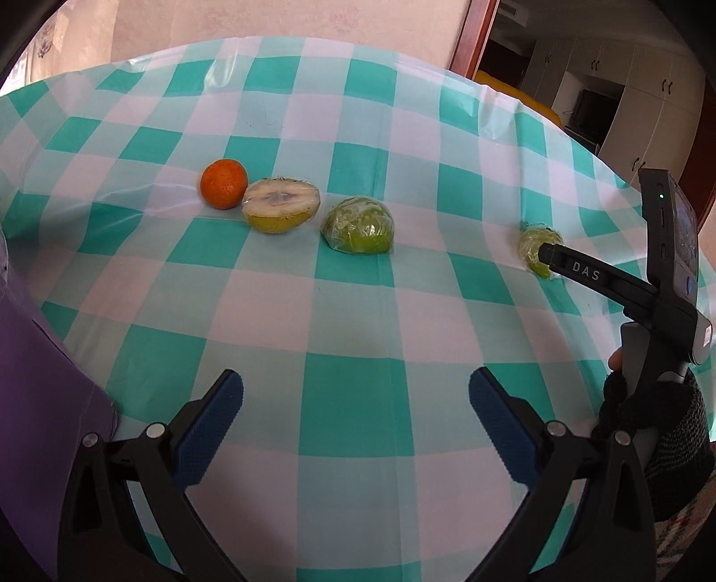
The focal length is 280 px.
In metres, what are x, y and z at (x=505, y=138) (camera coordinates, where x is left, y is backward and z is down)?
(-0.189, -0.274, -0.201)

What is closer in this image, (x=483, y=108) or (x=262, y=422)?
(x=262, y=422)

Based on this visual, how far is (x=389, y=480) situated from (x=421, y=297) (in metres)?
0.126

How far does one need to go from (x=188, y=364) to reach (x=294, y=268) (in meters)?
0.096

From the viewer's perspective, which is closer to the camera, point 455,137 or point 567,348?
point 567,348

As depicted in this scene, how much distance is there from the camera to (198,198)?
0.700 feet

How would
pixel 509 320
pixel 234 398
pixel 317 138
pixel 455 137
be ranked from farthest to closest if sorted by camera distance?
pixel 455 137 → pixel 317 138 → pixel 509 320 → pixel 234 398

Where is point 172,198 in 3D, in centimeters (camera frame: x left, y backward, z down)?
(16.8, -20.0, -8.9)

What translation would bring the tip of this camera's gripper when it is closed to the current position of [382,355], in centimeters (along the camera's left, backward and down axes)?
(-1.5, -2.6, 0.0)

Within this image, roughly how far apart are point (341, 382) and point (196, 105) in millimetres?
321

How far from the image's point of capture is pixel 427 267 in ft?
0.721

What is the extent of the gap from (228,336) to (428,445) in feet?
0.403

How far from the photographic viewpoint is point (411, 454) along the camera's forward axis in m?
0.119

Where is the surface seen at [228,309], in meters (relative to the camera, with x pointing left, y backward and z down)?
(0.078, -0.155, 0.008)

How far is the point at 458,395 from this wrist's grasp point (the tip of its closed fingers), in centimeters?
6.6

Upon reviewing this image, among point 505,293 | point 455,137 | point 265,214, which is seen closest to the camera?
point 265,214

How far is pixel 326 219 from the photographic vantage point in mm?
213

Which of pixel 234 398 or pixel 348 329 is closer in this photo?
pixel 234 398

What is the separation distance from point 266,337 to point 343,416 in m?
0.061

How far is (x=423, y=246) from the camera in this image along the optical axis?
239 mm

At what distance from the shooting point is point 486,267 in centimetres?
24.2

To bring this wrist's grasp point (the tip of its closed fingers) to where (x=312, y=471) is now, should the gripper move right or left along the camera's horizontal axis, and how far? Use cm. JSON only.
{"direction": "left", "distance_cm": 2.0}

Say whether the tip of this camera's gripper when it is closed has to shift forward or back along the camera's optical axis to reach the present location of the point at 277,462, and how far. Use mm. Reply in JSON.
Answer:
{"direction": "back", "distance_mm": 26}

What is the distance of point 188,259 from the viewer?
17.3 cm

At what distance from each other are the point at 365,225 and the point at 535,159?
271mm

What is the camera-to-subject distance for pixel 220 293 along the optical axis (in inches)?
6.35

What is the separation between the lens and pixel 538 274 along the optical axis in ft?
0.849
